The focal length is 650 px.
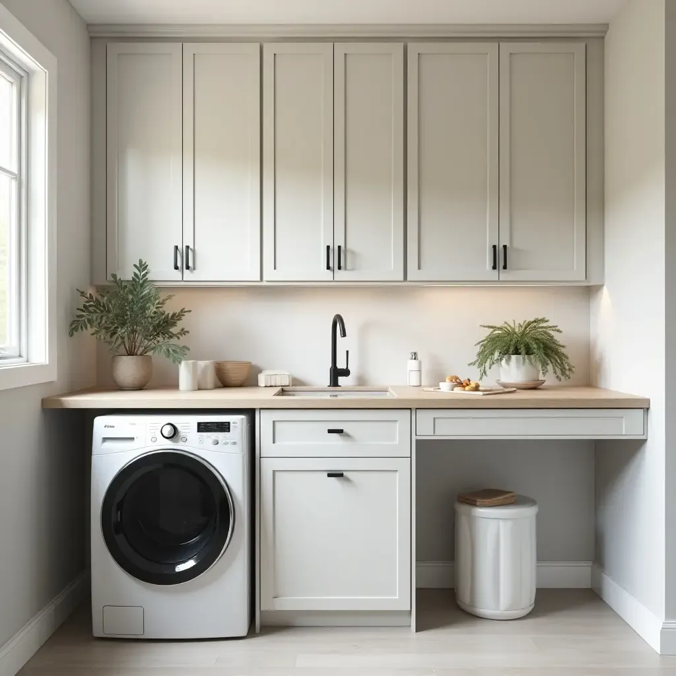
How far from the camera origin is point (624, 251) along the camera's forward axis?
9.04 feet

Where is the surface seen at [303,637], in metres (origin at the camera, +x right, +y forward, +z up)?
(-0.14, 2.58, -1.18)

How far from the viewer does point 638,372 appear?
2645mm

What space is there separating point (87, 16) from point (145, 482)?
203cm

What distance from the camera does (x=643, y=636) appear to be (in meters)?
2.58

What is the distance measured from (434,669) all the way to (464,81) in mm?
2425

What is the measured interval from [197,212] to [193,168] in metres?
0.20

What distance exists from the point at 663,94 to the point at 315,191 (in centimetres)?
142

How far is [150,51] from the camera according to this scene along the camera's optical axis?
9.65ft

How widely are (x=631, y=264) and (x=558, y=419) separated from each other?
72 cm

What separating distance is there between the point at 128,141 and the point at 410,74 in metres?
1.31

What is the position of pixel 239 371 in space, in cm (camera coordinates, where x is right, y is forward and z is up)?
(-46, 308, -16)

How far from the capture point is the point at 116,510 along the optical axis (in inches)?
98.7

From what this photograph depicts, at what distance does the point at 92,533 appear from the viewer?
8.33ft

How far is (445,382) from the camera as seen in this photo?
2930 millimetres

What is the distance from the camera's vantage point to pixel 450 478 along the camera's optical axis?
3176 millimetres

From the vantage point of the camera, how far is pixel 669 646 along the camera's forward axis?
242 cm

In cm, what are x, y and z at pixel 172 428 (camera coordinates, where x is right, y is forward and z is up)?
(-63, 249, -35)
